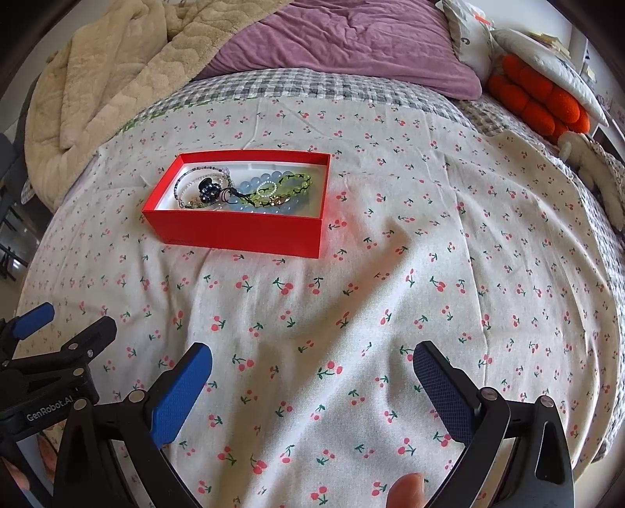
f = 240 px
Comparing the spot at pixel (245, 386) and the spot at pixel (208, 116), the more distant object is the spot at pixel (208, 116).
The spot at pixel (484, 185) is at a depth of 0.264 meters.
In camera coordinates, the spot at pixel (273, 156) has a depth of 0.230 meters.
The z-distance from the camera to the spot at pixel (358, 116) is 0.325 meters.
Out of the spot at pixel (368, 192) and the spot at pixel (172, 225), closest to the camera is the spot at pixel (172, 225).
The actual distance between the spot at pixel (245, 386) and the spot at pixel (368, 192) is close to 0.240 meters.
